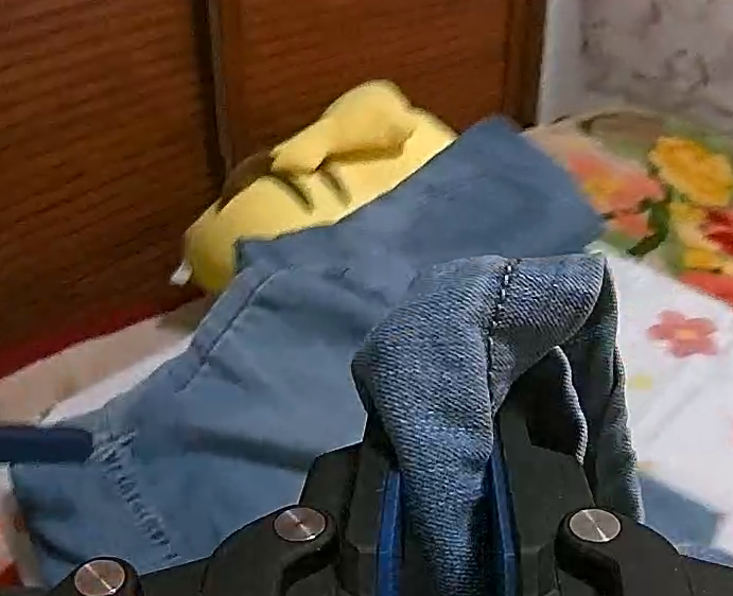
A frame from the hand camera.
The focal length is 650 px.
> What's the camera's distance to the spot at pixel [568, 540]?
It's roughly 0.077 m from the lens.
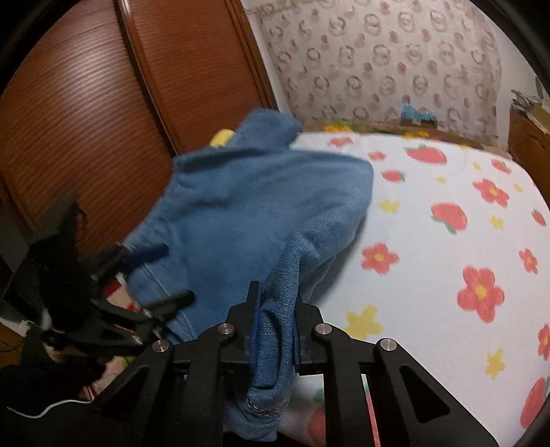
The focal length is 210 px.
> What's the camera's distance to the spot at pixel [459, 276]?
It's roughly 0.135 m from the lens.
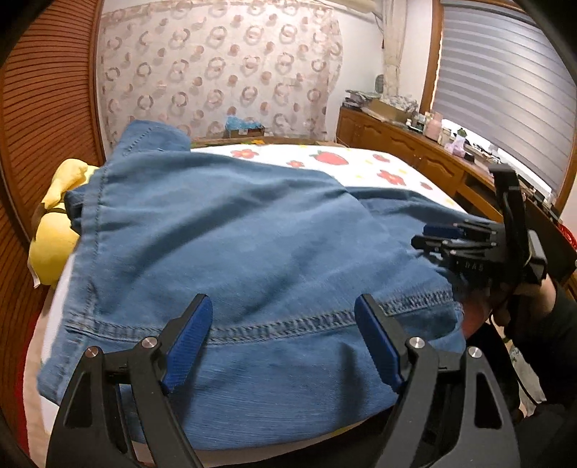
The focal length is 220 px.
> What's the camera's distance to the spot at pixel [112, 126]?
It's roughly 1.425 m from the lens.
